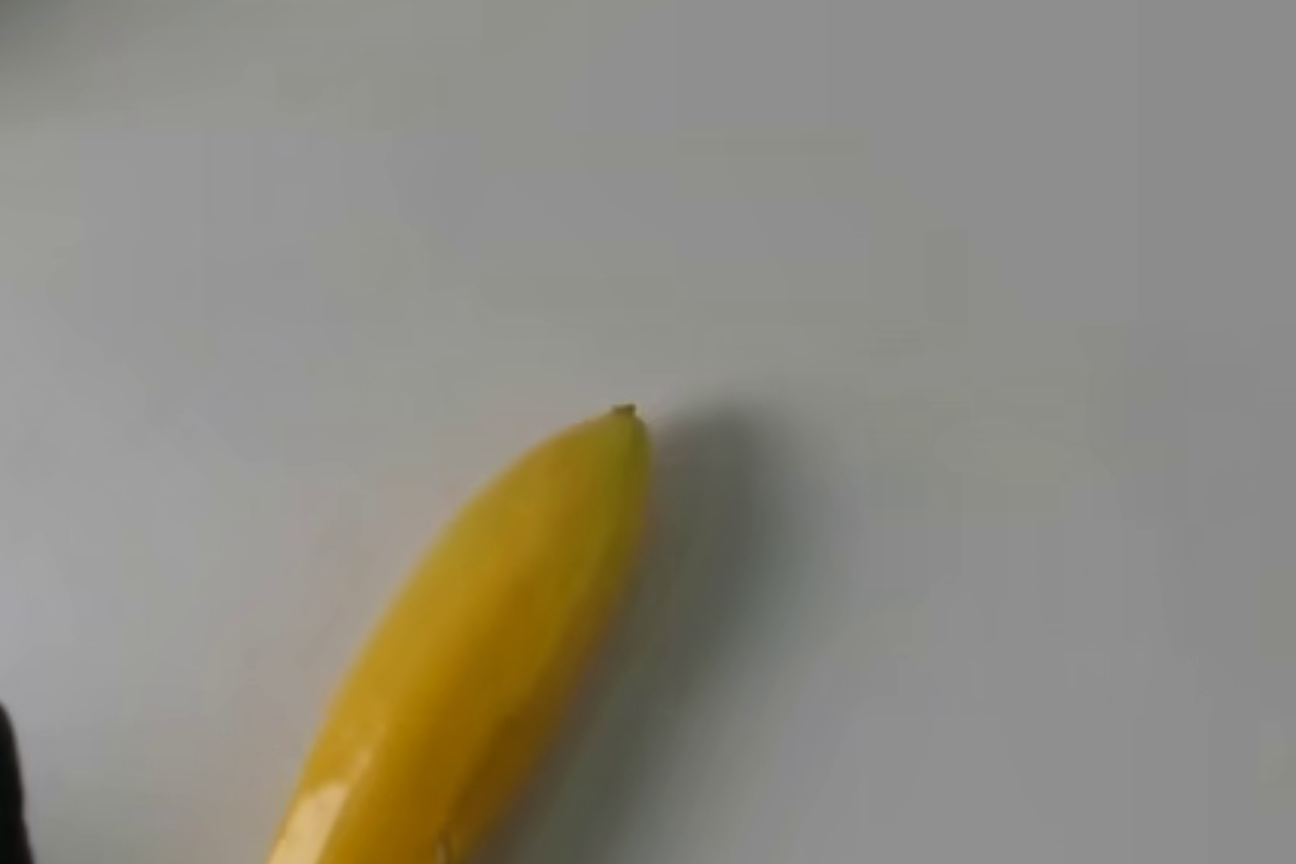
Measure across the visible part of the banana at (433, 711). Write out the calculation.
Actual span ≈ 3.6 cm
Edge pixels: (354, 669), (534, 764)
Apparent span = √((534 - 354)² + (764 - 669)²) = 204 px
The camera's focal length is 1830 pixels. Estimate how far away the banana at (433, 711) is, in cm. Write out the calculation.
Depth = focal length × actual span / apparent span = 1830 × 3.6 / 204 = 32.3 cm
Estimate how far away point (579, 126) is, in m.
0.355
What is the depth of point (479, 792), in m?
0.321
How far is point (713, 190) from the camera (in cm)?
35.0
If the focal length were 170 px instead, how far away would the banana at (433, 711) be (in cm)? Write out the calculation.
Depth = focal length × actual span / apparent span = 170 × 3.6 / 204 = 3.0 cm
